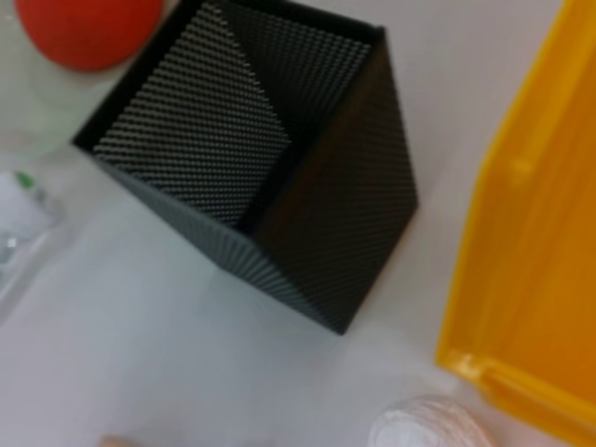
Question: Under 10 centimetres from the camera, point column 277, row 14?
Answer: no

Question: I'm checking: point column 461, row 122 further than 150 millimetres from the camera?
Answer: yes

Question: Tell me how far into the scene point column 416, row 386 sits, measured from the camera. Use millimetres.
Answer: approximately 222 millimetres

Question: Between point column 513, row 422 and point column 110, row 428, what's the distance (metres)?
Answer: approximately 0.17 metres

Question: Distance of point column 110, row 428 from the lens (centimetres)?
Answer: approximately 25 centimetres

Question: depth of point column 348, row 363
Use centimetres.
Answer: approximately 23 centimetres

